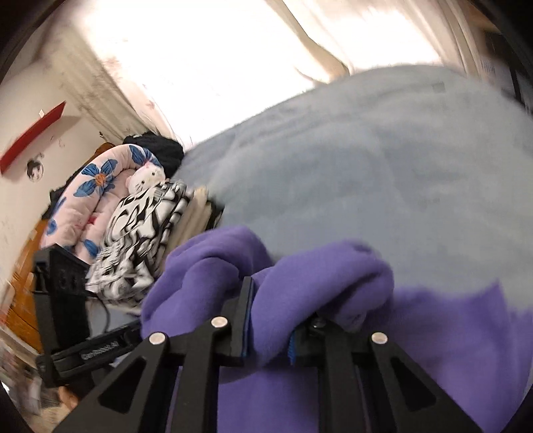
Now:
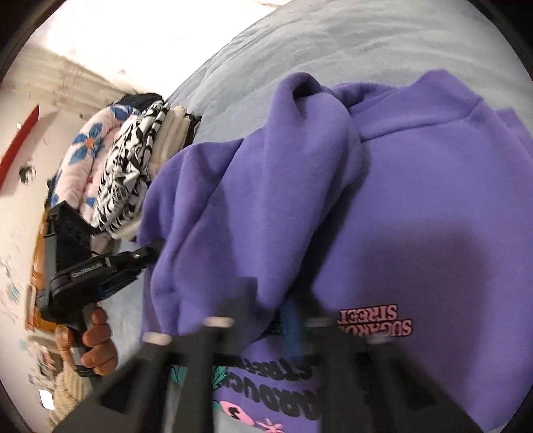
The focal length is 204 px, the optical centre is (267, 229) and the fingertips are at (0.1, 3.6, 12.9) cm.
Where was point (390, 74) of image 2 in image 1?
[446, 261]
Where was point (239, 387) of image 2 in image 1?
out of view
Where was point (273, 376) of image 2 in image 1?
out of view
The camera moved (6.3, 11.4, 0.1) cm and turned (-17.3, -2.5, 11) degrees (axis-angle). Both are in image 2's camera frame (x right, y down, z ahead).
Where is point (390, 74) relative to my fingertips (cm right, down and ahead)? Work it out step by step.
Same point in image 1: (446, 261)
Lens distortion: too large to triangulate
Depth by eye ~ 13.9 cm
Right of the camera ~ 13.1 cm
Down from the camera ~ -16.5 cm
Offset = (right, down, depth) - fingertips = (13.1, -16.5, 13.9) - (0.1, 3.6, 12.9) = (13.0, -20.1, 1.0) cm
Would closing now pinch that exact spot? no
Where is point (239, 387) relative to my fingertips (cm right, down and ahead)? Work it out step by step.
Same point in image 1: out of view, so can't triangulate
Depth by eye ~ 12.3 cm
Right of the camera ~ -2.1 cm
Down from the camera ~ 12.4 cm
Offset = (right, down, depth) - fingertips = (-2.1, 12.4, 12.3) - (0.1, 3.6, 12.9) = (-2.2, 8.8, -0.6) cm
Would closing now pinch that exact spot? no
